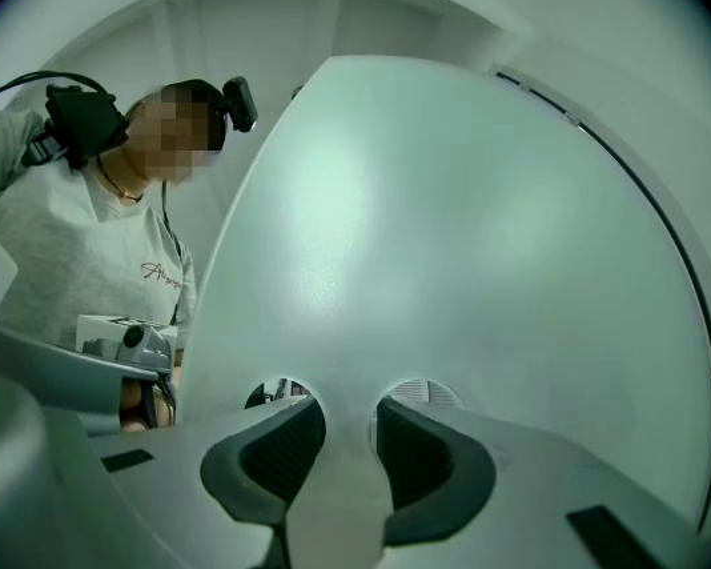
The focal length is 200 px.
Between the spot at pixel (320, 219) and the spot at pixel (384, 369), the one that lies farther from the camera is the spot at pixel (320, 219).
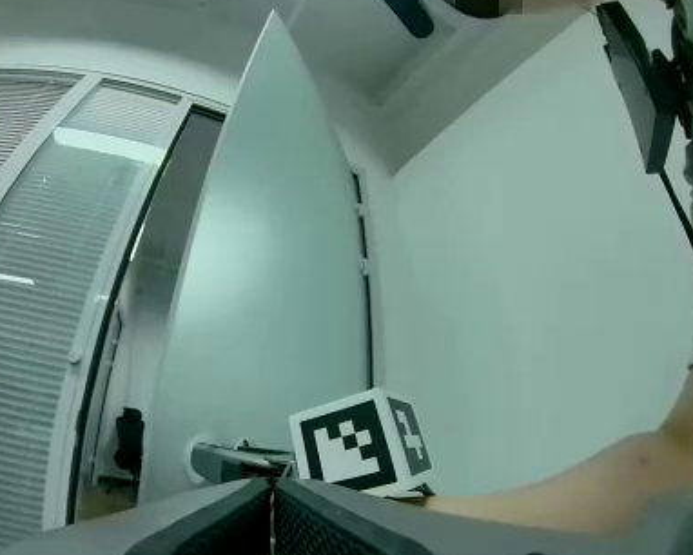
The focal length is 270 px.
Between the spot at pixel (478, 361) and the spot at pixel (347, 425), the one that lies farther from the camera is the spot at pixel (478, 361).
